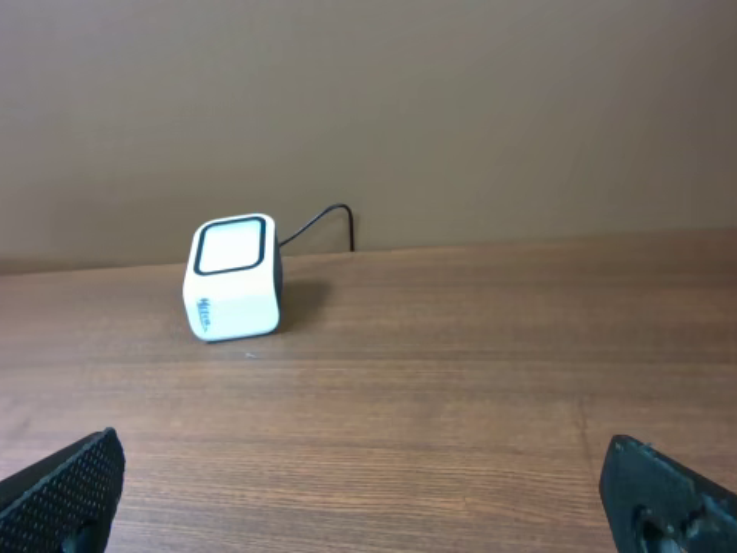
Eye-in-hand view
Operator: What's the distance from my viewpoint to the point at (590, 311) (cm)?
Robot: Approx. 45 cm
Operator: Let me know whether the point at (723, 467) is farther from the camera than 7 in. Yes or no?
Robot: Yes
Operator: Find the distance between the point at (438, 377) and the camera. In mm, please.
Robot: Approx. 402 mm
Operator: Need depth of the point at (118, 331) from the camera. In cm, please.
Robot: Approx. 54 cm
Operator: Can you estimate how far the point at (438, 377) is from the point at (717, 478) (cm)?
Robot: Approx. 19 cm
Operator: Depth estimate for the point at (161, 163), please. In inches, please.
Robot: Approx. 25 in
